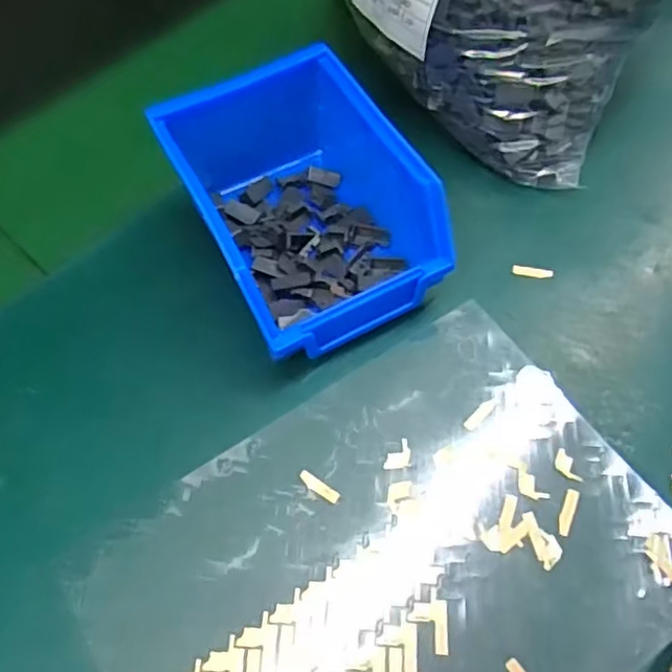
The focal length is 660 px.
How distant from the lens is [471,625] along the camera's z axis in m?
0.289

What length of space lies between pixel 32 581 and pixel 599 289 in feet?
1.067

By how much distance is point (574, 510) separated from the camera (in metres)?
0.307

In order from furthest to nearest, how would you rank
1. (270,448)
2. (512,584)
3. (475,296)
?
(475,296) → (270,448) → (512,584)

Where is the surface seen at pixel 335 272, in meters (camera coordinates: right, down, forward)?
(0.000, -0.035, 0.362)

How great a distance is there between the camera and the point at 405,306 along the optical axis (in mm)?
345

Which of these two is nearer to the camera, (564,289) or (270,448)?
(270,448)

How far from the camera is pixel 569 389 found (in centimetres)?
34.2

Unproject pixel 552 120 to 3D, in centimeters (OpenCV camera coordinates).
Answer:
(12.4, -12.4, 38.1)

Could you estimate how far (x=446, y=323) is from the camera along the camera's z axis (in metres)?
0.360

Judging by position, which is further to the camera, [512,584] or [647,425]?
[647,425]

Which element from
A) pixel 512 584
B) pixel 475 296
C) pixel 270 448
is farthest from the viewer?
pixel 475 296

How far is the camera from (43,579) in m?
0.303

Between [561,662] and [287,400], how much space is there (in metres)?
0.170

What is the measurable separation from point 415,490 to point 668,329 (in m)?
0.166

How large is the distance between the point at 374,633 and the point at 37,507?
0.171 meters

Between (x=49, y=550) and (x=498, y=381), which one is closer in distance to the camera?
(x=49, y=550)

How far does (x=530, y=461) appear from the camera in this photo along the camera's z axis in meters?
0.320

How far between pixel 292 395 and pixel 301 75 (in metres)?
0.176

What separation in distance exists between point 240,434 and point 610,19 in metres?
0.292

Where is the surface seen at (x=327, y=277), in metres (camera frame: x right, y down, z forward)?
(-0.005, -0.032, 0.361)

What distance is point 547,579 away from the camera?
0.968 ft

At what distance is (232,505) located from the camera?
1.036 feet
